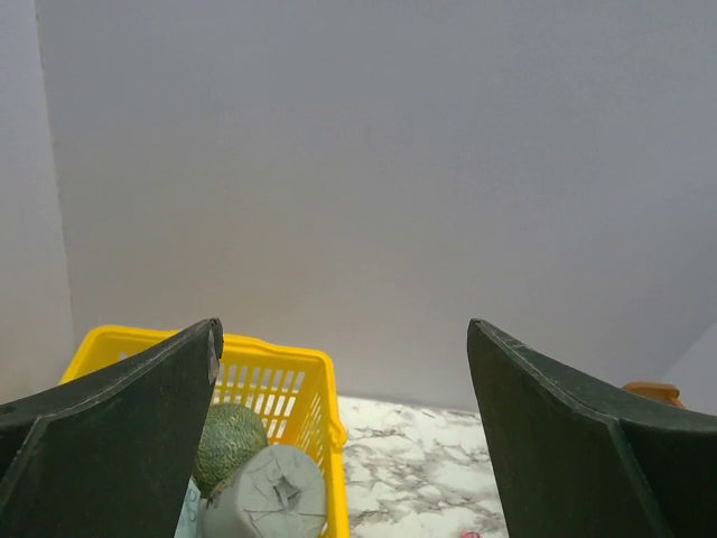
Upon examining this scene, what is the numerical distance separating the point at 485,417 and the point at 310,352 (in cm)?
51.8

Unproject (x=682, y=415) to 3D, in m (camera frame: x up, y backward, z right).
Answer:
(-0.023, -0.070, 0.052)

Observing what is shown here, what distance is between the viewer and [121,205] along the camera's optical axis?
0.64 m

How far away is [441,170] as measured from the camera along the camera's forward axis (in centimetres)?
64.5

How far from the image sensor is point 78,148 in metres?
0.58

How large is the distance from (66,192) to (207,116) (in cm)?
24.0

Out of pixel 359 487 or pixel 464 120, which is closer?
pixel 464 120

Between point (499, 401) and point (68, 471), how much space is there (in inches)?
3.81

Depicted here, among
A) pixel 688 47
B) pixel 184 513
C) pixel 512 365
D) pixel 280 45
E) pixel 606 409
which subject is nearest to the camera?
pixel 606 409

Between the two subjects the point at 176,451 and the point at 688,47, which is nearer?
the point at 176,451

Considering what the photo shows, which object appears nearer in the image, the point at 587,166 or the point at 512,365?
the point at 512,365

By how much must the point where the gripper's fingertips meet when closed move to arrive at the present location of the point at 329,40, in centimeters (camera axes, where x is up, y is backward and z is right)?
(30.5, -38.5, -3.2)

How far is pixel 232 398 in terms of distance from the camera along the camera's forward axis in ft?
2.09

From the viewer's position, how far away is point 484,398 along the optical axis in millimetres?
131

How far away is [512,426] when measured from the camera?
0.11m

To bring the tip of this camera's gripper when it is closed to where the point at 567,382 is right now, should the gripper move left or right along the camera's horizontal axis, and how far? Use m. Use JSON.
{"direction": "right", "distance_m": 0.049}

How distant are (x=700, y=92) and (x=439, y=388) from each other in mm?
662

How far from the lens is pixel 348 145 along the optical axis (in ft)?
2.01

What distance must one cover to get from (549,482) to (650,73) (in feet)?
2.25

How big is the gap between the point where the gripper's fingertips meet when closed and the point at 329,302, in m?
0.62

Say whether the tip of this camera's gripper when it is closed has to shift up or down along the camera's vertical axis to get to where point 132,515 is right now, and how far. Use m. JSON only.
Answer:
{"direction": "down", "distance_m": 0.033}

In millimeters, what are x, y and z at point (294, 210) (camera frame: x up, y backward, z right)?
(97, -663, -102)

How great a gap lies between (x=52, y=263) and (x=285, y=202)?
352 millimetres

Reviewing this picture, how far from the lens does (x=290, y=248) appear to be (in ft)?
2.30

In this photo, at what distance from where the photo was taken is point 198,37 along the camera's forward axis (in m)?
0.52

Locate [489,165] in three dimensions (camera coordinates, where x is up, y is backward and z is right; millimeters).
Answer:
(161, -647, 188)

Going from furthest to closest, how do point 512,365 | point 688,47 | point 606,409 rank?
point 688,47, point 512,365, point 606,409
